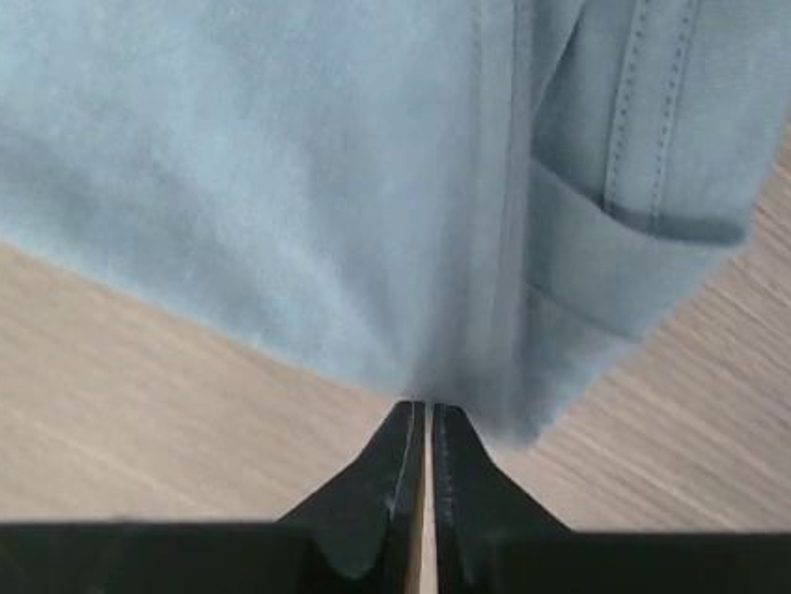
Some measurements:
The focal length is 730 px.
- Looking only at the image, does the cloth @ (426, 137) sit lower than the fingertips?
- no
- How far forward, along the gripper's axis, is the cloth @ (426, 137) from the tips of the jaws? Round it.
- 0.03 m
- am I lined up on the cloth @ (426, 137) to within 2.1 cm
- no
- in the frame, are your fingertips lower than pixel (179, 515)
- no
